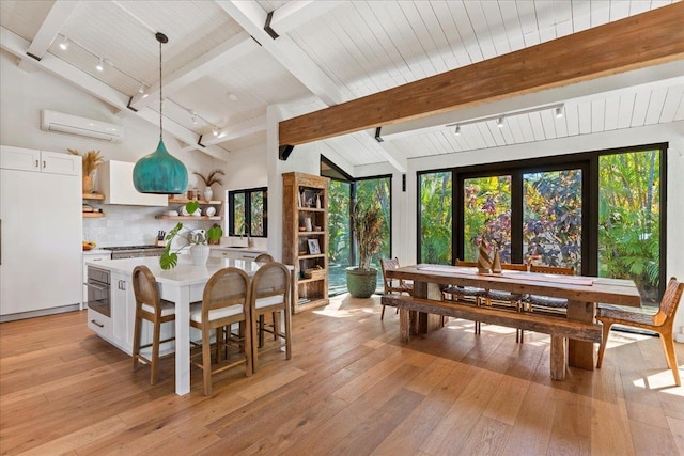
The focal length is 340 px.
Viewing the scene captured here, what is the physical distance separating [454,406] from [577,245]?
332cm

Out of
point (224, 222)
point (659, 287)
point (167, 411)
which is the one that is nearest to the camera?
point (167, 411)

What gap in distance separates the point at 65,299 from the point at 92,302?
163cm

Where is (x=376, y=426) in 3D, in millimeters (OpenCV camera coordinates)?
(216, 1236, 2098)

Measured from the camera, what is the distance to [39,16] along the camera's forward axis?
155 inches

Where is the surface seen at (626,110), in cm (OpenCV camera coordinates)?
(321, -132, 380)

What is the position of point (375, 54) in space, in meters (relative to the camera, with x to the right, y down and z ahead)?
(0.37, -1.89, 3.67)

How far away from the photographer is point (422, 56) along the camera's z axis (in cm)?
358

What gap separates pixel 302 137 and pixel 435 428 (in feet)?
12.0

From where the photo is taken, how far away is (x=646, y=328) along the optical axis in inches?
112

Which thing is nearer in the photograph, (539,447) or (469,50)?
(539,447)

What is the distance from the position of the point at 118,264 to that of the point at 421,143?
442 centimetres

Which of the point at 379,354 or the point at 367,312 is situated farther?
the point at 367,312

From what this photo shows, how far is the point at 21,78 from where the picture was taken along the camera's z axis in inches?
190

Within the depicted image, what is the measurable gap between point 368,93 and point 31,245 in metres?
4.84

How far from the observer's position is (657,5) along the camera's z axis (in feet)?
8.59

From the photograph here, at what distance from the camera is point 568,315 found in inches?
116

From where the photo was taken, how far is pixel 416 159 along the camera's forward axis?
589 centimetres

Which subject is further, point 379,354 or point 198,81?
point 198,81

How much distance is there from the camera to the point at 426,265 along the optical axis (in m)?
4.37

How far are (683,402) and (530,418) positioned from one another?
3.95 feet

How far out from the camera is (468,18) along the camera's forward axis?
3.01m

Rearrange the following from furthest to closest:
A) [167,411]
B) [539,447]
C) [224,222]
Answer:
[224,222], [167,411], [539,447]
